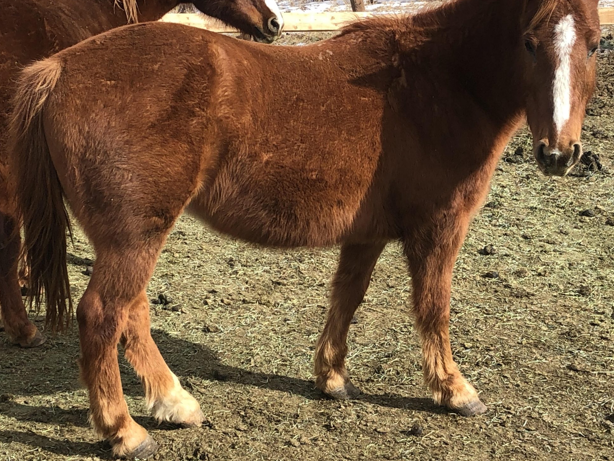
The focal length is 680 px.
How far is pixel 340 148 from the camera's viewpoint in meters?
3.05

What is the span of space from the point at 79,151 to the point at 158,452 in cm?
140

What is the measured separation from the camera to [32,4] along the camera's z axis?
4294 millimetres

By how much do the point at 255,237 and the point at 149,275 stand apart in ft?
1.67

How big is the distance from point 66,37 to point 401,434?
313 cm

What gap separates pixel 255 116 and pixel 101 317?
1.05m

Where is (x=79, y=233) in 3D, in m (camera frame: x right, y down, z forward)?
(-2.10, 0.03, 6.40)

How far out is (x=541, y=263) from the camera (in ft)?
16.0

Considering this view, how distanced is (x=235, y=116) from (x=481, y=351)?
2.03 metres

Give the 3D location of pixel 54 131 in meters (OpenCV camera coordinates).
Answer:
(-1.01, -0.40, 2.78)

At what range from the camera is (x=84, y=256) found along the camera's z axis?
5.51 meters

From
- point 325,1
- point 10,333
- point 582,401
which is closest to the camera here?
point 582,401

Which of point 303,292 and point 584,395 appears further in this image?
point 303,292

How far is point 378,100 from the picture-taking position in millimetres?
3171

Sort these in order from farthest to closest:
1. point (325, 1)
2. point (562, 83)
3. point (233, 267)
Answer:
point (325, 1) → point (233, 267) → point (562, 83)

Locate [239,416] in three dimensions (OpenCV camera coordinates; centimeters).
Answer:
(-34, 93, 339)

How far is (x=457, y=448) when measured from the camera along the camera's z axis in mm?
3045

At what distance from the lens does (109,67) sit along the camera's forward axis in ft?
9.24

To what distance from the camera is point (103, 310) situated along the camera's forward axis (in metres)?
2.83

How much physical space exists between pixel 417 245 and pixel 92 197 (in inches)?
58.3

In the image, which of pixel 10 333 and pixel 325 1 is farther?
pixel 325 1

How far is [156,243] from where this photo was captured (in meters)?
2.84
